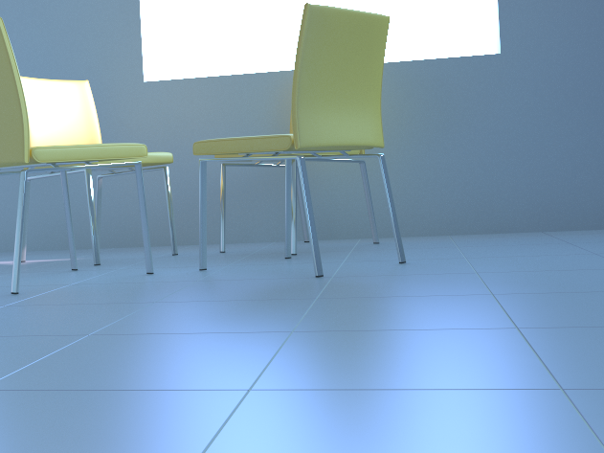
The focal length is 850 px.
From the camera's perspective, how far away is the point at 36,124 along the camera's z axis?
3.07 metres

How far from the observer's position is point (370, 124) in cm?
239

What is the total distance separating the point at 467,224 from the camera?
3.47 m

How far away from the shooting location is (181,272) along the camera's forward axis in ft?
8.08

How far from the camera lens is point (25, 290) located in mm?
2167

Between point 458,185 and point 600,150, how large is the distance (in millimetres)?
547

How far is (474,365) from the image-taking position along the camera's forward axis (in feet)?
3.66

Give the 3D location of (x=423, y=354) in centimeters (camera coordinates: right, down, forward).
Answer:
(16, 17, 119)

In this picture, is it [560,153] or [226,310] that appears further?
[560,153]

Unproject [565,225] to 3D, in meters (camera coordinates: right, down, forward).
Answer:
(1.02, -0.01, 3.42)

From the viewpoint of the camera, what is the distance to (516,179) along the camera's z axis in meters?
3.43

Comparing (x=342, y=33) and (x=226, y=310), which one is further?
(x=342, y=33)

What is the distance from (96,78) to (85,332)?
2.35m

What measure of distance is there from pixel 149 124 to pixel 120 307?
194 cm

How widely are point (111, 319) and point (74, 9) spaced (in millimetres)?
2374

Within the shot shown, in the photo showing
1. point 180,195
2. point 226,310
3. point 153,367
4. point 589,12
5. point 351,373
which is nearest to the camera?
point 351,373

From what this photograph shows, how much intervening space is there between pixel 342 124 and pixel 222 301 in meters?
0.70

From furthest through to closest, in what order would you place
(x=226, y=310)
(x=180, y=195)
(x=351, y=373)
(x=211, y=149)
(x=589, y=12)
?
(x=180, y=195)
(x=589, y=12)
(x=211, y=149)
(x=226, y=310)
(x=351, y=373)

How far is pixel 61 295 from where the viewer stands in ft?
6.67

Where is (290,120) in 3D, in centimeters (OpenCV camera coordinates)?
(-5, -42, 337)

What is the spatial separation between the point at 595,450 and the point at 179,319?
37.3 inches

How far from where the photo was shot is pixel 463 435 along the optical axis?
821 millimetres
